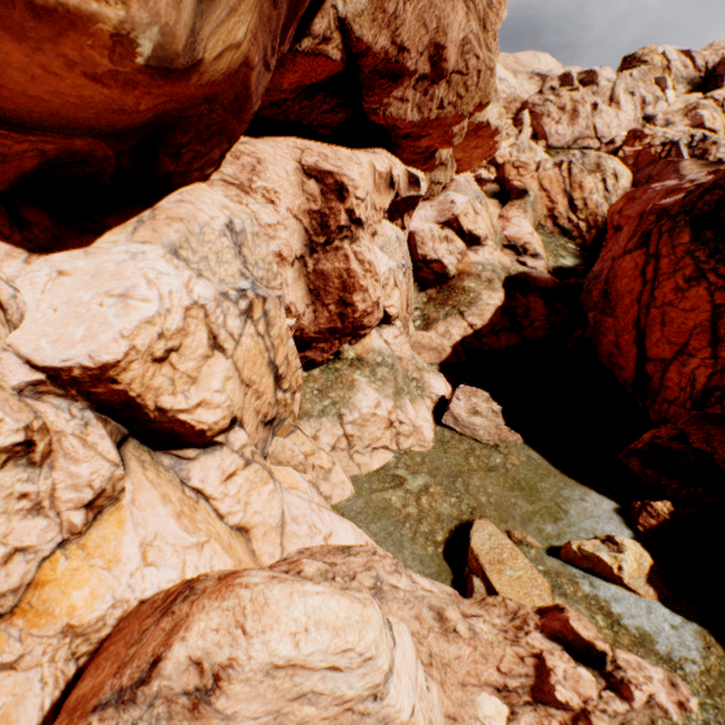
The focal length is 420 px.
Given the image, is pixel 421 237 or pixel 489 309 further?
pixel 421 237

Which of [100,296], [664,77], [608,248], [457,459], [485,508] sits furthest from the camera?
[664,77]

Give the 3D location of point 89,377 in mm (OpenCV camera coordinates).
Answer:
(-4543, 256, 6869)

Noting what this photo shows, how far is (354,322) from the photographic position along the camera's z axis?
16151 mm

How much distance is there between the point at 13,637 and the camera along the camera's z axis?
241 inches

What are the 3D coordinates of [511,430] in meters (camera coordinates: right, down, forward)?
(6.36, 2.94, 17.79)

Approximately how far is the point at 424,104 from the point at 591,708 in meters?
22.6

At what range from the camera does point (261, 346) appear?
10.5m

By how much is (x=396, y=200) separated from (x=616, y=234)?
1381cm

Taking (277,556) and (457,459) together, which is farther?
(457,459)

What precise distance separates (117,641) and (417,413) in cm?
1376

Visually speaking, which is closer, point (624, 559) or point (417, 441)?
point (624, 559)

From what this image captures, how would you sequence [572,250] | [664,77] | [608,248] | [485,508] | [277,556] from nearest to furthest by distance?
[277,556]
[485,508]
[608,248]
[572,250]
[664,77]

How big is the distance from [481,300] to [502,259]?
623 centimetres

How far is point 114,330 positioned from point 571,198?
137 ft

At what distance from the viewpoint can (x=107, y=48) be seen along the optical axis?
18.6 ft

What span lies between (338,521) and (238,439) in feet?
12.6

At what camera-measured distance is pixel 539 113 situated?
168 feet

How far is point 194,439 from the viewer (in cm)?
877

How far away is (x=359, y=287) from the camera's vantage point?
15.4 m

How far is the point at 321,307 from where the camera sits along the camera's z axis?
15315mm

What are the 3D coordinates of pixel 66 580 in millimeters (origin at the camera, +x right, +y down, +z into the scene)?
(-4767, 3516, 6614)

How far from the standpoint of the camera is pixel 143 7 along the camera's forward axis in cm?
564
